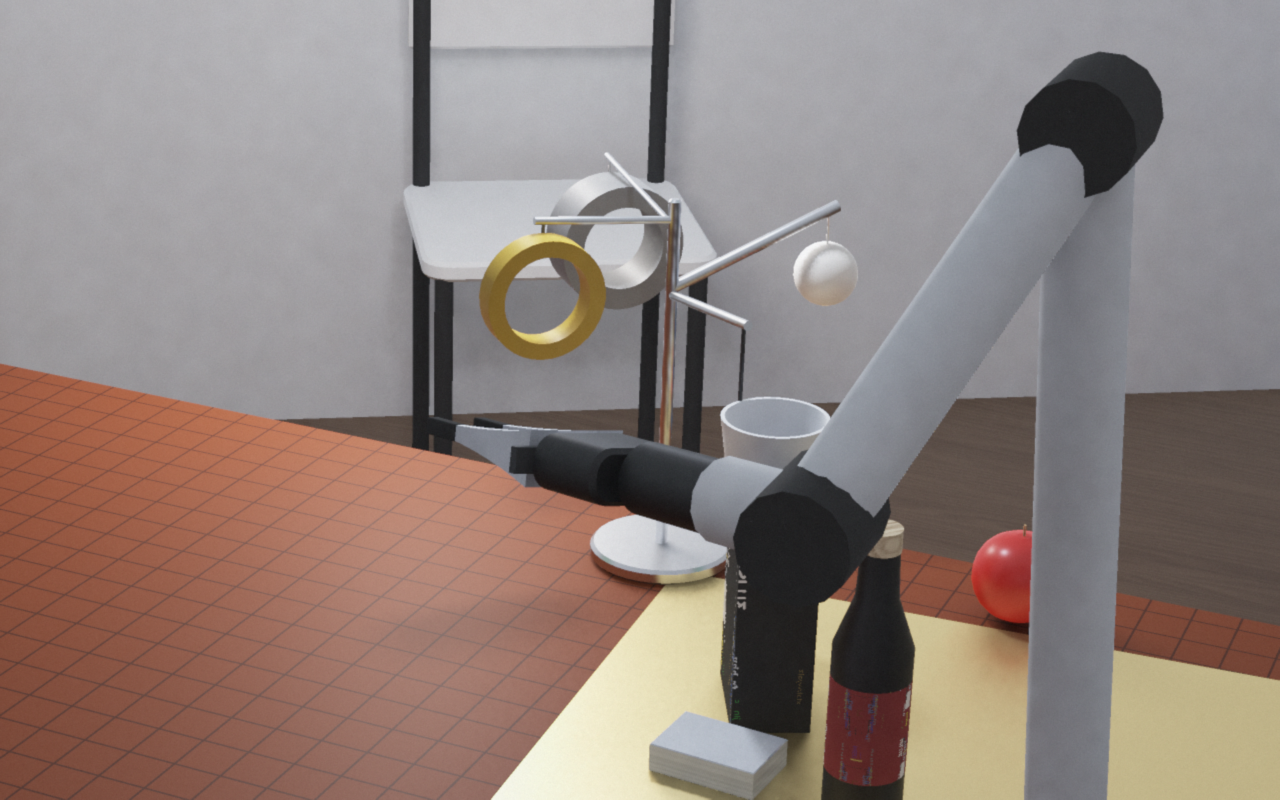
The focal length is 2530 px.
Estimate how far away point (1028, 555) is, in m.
2.128
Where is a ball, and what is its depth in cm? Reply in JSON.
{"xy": [825, 273], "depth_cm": 220.1}
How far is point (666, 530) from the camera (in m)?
2.254
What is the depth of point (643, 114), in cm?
421.4
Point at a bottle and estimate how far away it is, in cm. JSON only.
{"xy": [870, 684], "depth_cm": 179.1}
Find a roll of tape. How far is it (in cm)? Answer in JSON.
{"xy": [652, 249], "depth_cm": 229.7}
